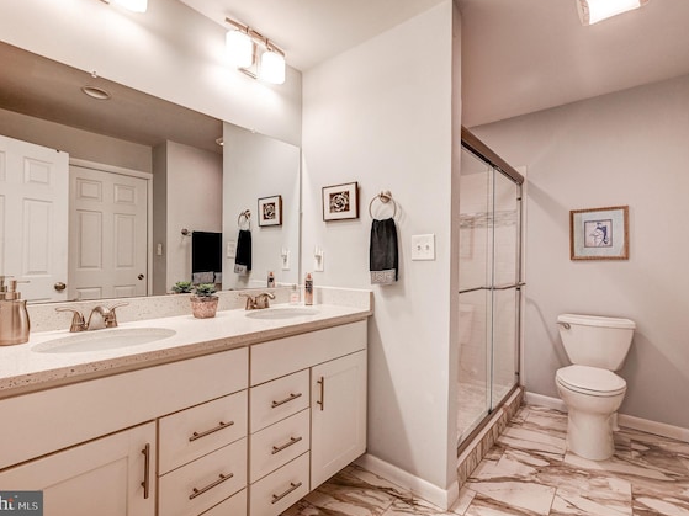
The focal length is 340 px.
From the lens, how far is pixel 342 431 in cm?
174

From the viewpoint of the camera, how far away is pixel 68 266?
4.69ft

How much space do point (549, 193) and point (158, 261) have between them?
277cm

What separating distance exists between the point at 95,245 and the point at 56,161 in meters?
0.36

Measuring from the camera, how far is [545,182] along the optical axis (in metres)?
2.72

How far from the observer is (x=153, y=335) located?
56.6 inches

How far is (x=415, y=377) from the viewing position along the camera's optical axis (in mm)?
1748

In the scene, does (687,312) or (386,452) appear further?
(687,312)

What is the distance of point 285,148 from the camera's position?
2225mm

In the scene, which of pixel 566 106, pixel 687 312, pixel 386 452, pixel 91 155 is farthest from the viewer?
pixel 566 106

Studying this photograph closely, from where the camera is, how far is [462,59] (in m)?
2.09

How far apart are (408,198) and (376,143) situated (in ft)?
1.26

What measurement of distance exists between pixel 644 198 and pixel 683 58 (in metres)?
0.85

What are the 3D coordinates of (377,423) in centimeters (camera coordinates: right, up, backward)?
(18, -91, -189)

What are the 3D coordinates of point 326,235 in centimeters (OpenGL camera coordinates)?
(-11, 14, -215)

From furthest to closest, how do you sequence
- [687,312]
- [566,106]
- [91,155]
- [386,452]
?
1. [566,106]
2. [687,312]
3. [386,452]
4. [91,155]

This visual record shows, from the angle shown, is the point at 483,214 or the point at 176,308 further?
the point at 483,214

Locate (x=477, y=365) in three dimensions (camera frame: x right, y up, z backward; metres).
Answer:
(0.88, -0.71, -2.26)

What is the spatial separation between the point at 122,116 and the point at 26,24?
0.40m

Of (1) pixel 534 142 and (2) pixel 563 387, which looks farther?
(1) pixel 534 142

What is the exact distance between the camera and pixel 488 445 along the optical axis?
2.12 metres

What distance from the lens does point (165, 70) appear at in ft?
5.51

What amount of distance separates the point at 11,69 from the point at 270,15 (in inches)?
44.0
